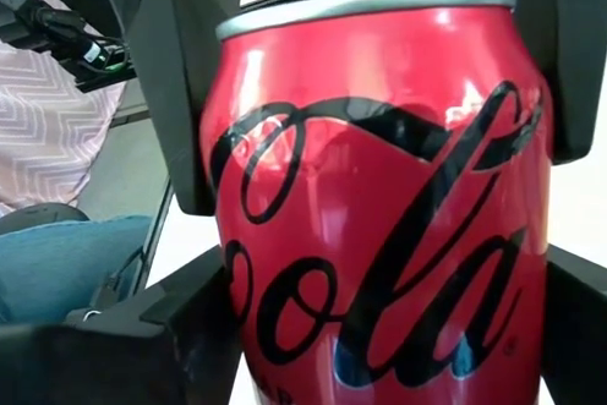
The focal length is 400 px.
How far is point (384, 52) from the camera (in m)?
0.06
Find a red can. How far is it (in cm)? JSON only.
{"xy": [376, 124], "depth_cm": 6.2}
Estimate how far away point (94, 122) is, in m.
2.25
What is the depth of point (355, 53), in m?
0.06
